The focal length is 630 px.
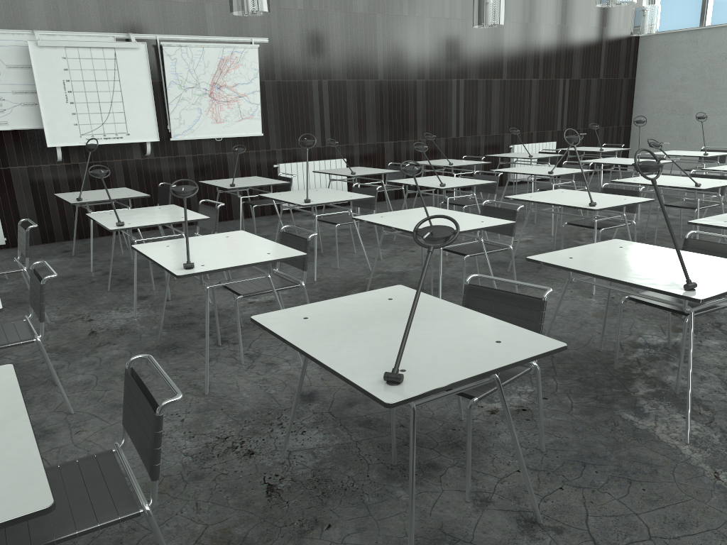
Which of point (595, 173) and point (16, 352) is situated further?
point (595, 173)

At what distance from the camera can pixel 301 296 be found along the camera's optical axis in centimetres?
483

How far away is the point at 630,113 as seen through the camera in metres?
12.3

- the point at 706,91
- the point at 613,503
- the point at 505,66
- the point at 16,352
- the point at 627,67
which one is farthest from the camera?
the point at 627,67

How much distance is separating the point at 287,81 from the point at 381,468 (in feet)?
22.2

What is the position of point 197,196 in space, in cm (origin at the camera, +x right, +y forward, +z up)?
(-210, 798, 96)

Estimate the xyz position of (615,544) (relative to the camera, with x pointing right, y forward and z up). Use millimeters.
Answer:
(829, 2069, -895)

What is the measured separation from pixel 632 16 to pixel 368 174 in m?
4.76

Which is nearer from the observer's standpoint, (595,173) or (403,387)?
(403,387)

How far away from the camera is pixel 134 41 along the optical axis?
23.3ft

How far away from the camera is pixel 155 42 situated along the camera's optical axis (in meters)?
7.36

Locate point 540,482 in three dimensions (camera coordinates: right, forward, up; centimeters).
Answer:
(68, 240, -80)

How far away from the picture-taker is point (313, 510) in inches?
90.2

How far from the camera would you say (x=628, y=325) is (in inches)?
158

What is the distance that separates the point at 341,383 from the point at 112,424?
1.12 metres

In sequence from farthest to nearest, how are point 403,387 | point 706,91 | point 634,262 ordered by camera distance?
point 706,91, point 634,262, point 403,387

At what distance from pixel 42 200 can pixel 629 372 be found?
250 inches

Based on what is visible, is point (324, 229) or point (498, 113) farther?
point (498, 113)

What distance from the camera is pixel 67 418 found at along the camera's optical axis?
302cm

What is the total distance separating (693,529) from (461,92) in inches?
341

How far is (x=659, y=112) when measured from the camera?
1190 centimetres

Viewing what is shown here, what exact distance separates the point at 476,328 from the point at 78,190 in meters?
6.34

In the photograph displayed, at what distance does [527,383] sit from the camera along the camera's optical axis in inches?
127
